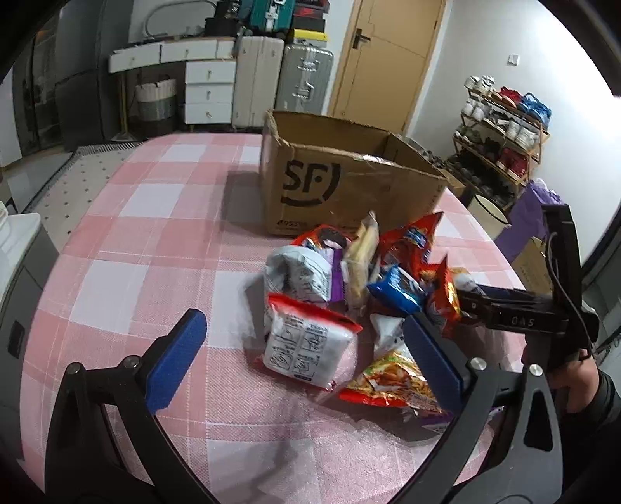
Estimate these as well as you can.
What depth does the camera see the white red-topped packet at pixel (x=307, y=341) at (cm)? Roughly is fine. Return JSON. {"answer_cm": 18}
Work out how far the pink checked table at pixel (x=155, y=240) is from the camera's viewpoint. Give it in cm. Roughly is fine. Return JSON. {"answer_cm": 30}
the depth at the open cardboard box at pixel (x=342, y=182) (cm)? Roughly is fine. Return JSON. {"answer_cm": 29}
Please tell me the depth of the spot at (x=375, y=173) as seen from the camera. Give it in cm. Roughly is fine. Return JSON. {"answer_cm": 28}
